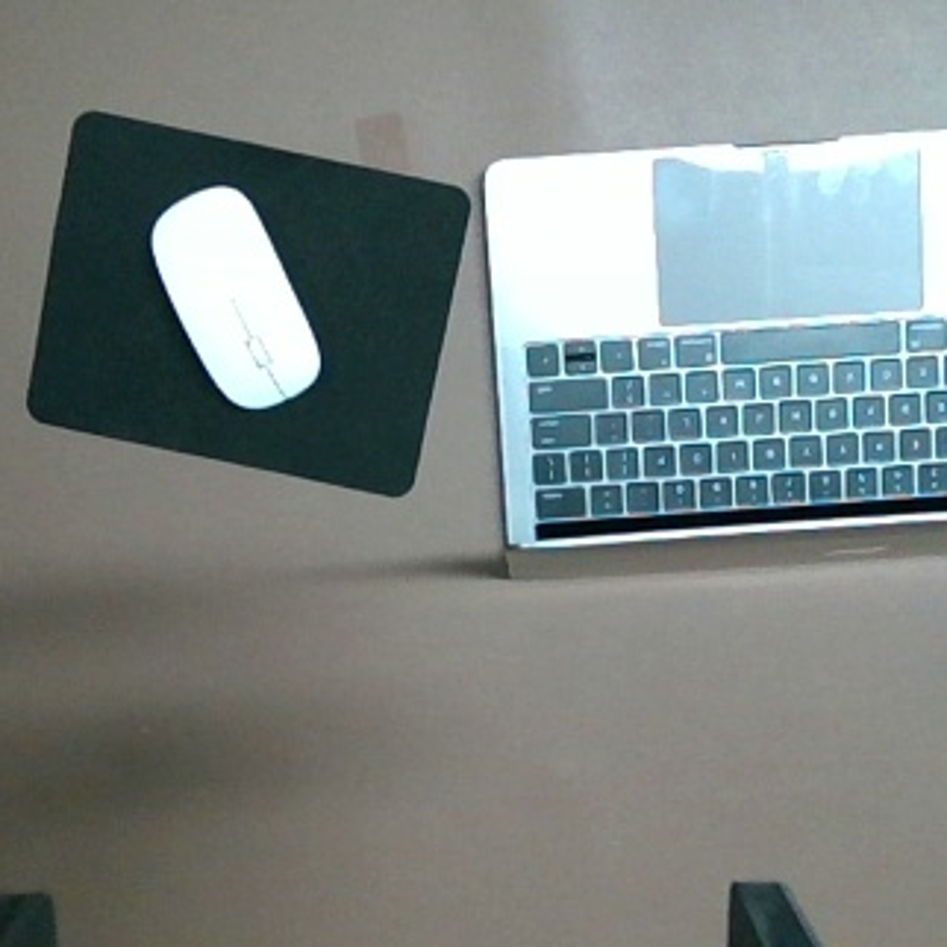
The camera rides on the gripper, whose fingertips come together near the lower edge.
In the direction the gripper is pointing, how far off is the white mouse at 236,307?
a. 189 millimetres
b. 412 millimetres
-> b. 412 millimetres
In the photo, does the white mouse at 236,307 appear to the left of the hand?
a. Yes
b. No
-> a. Yes
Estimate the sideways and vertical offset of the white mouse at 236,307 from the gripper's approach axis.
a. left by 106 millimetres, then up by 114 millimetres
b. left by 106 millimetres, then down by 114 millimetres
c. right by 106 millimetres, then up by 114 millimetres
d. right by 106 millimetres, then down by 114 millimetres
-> a. left by 106 millimetres, then up by 114 millimetres
